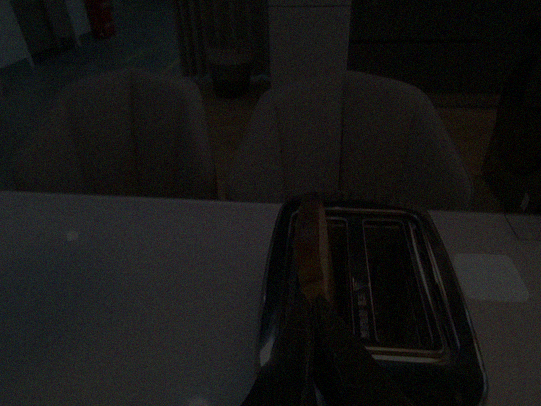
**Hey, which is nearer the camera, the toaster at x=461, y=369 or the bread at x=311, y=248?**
The toaster

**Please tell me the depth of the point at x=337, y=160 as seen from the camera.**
About 88.0 cm

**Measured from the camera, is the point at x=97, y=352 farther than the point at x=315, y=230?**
Yep

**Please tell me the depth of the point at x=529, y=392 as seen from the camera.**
About 42.1 cm

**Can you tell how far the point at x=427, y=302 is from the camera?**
About 29.2 cm

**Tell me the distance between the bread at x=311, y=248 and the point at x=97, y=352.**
About 34.7 cm

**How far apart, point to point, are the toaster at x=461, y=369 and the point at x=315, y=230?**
About 13.4 cm

